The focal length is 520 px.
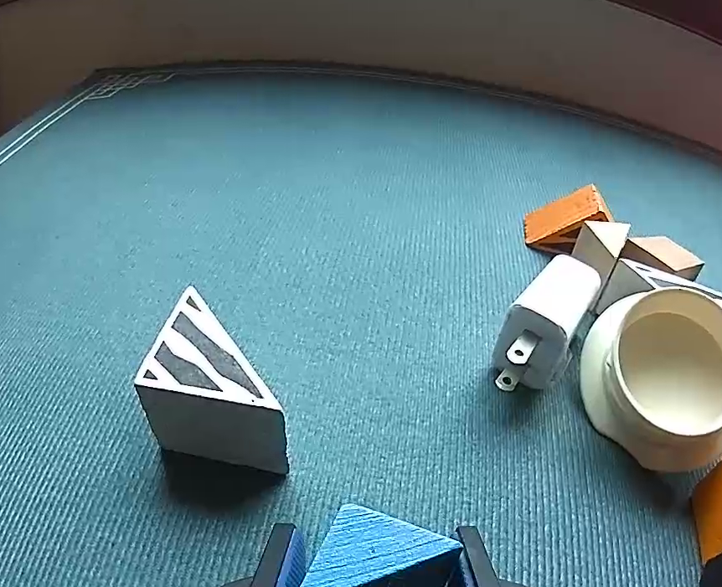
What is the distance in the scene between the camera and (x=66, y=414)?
0.469 ft

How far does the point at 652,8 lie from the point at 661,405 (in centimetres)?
45.2

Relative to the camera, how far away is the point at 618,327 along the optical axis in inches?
5.76

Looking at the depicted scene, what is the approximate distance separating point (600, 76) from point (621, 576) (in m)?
0.48

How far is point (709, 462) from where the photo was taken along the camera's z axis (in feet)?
0.43

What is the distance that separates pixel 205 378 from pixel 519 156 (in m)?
0.27

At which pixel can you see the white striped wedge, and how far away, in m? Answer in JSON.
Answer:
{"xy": [208, 387], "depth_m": 0.119}

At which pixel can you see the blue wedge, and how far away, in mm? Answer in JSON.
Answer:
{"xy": [372, 575], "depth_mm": 91}

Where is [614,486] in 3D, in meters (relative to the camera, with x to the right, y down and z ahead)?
(0.078, 0.056, 0.135)

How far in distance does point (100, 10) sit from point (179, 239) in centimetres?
40.1

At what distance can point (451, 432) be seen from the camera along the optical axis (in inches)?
5.85

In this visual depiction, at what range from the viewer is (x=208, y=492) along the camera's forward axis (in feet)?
0.42

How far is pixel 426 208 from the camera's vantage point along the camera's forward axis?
0.25m

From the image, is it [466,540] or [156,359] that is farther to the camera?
[156,359]

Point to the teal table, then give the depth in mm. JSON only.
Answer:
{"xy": [288, 190], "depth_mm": 260}

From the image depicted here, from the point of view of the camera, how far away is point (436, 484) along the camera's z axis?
0.440 ft

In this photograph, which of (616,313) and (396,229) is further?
(396,229)

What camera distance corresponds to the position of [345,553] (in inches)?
3.77

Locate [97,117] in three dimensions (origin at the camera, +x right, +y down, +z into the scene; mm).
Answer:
(-206, -150, 359)
